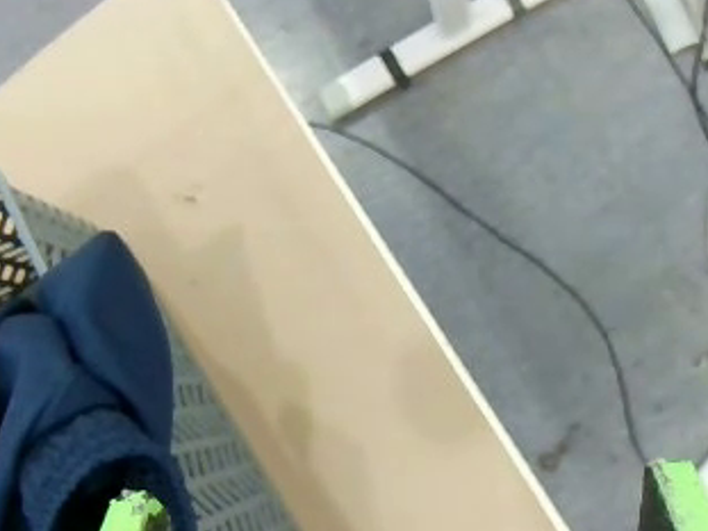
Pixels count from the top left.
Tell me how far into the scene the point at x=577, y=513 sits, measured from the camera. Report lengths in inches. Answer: 47.9 inches.
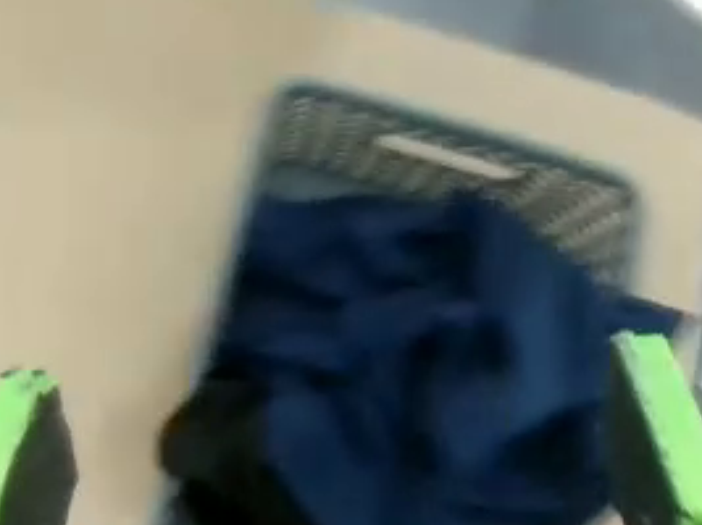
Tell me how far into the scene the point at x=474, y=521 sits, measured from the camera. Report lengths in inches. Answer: 17.3 inches.
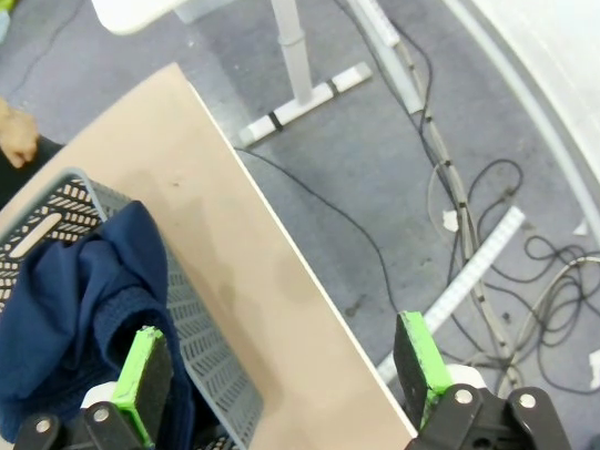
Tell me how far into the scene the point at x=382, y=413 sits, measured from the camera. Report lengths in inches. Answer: 15.3 inches.
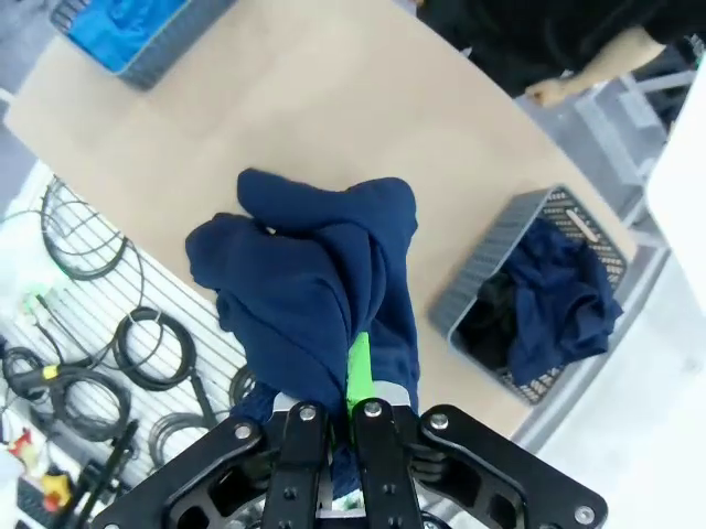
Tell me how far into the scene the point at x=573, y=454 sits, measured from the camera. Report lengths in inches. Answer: 59.1 inches.
